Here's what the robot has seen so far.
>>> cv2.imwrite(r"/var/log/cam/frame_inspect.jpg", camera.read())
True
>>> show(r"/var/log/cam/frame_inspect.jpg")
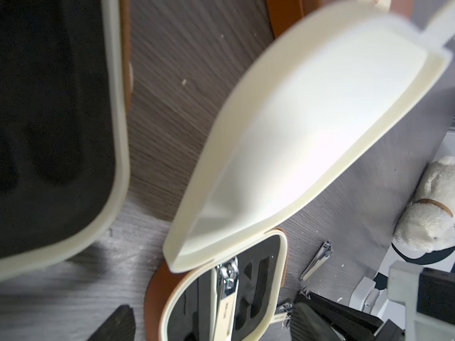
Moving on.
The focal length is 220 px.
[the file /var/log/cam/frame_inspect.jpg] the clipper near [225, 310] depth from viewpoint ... 14 cm.
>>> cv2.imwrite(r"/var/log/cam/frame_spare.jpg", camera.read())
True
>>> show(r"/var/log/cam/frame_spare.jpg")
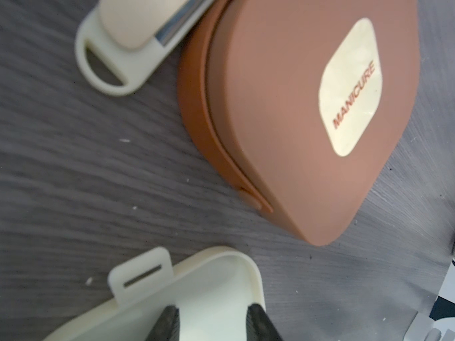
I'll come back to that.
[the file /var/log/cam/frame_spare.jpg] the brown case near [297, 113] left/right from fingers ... Right 3 cm.
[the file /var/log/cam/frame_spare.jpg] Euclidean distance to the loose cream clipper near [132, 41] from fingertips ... 10 cm.
